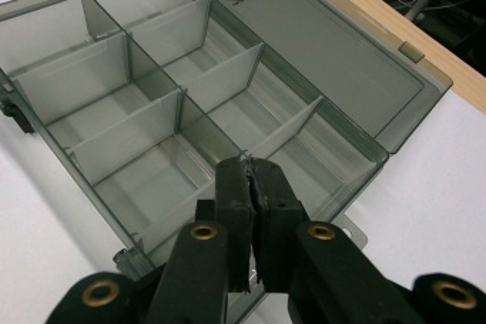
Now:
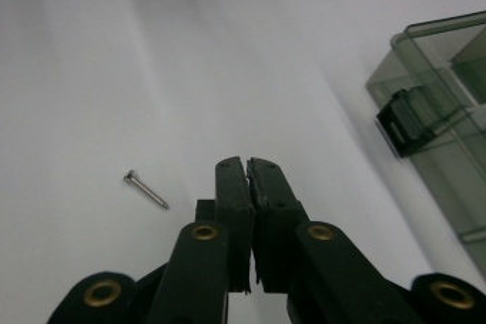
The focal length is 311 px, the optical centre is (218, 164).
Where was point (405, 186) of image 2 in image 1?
[39, 157]
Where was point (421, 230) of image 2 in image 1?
[52, 192]
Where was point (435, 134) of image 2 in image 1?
[16, 107]
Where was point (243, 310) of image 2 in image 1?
out of view
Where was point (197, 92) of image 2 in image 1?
out of view
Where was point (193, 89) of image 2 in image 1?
out of view
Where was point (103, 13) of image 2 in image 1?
out of view
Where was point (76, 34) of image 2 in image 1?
out of view
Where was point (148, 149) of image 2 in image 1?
out of view
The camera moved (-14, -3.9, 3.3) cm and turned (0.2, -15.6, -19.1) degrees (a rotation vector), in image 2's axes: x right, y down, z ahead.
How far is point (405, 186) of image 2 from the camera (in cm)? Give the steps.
Same point in image 1: (39, 157)
Lens distortion: small
Without the rotation = (39, 157) rotated by (-0.2, 15.6, 19.1) degrees = (148, 120)
Disparity in x = 148 − 405 = -257 px
Pixels from centre = 148 − 218 = -70 px
Depth = (focal length × move right − pixels from centre × move ahead) / disparity = (311 × (-14) − (-70) × 3.3) / (-257) = (-4354 − (-231)) / (-257) = -4123 / (-257) = 16.0 cm
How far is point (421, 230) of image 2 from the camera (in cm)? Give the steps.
Same point in image 1: (52, 192)
Lens distortion: small
Without the rotation = (52, 192) rotated by (-0.2, 15.6, 19.1) degrees = (148, 153)
Disparity in x = 148 − 421 = -273 px
Pixels from centre = 148 − 218 = -70 px
Depth = (focal length × move right − pixels from centre × move ahead) / disparity = (311 × (-14) − (-70) × 3.3) / (-273) = (-4354 − (-231)) / (-273) = -4123 / (-273) = 15.1 cm
